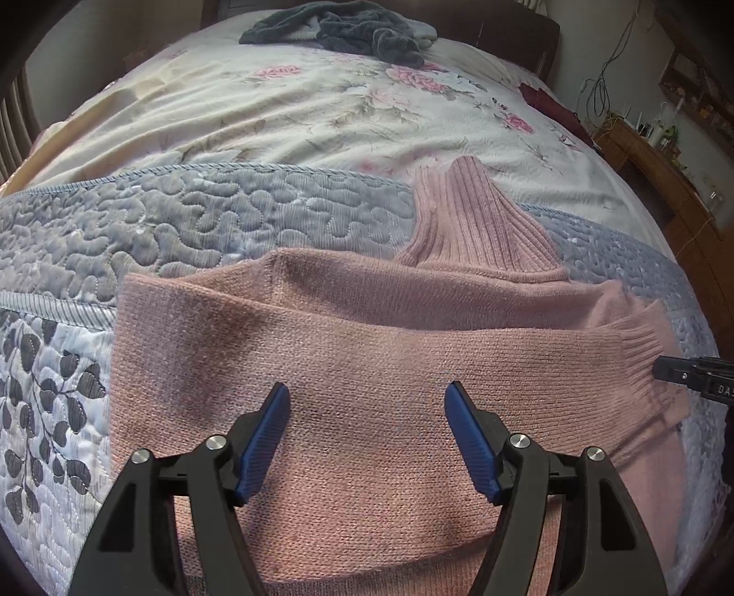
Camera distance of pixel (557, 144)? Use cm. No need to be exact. About 47 cm.
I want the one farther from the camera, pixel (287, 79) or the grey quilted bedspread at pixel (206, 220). pixel (287, 79)
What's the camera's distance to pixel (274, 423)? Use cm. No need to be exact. Pixel (274, 423) sits about 9 cm away.
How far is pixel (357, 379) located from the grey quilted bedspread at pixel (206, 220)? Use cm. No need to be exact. Around 16 cm, point to point.
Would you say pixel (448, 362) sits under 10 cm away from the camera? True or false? False.
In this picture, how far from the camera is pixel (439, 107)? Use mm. 404 mm, roughly.
